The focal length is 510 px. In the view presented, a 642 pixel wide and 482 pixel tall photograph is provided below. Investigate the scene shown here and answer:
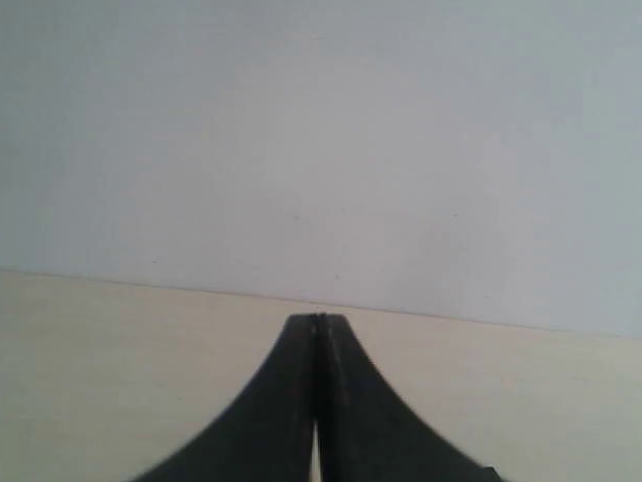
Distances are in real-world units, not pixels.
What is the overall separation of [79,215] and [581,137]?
2.265 feet

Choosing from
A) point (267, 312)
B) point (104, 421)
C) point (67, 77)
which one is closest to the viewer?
point (104, 421)

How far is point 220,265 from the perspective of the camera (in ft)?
2.317

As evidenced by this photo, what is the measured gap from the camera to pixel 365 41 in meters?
0.626

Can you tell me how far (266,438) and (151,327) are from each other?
0.557 metres

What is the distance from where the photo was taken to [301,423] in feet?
0.249

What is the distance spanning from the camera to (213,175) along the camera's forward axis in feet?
2.163

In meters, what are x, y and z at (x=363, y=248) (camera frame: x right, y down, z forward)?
(0.062, 0.010, 0.739)

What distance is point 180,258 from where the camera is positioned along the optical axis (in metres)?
0.692

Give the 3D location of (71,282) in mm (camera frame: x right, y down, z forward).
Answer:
(-319, 53, 659)

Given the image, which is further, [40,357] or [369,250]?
[369,250]

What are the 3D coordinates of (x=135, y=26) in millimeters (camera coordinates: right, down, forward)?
(-213, -246, 577)

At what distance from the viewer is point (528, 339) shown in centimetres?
75.0

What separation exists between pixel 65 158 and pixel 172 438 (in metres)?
0.374

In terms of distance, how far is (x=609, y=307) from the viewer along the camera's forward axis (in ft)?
2.786

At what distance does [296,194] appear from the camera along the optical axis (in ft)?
2.261

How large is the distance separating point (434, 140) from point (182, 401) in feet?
1.492

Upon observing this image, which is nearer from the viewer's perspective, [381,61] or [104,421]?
[104,421]

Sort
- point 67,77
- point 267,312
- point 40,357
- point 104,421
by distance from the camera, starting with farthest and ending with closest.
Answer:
point 267,312 > point 67,77 > point 40,357 > point 104,421

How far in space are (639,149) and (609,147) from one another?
0.050m

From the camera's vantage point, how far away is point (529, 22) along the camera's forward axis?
65.0 centimetres

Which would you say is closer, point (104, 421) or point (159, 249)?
point (104, 421)

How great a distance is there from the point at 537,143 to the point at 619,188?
0.530ft
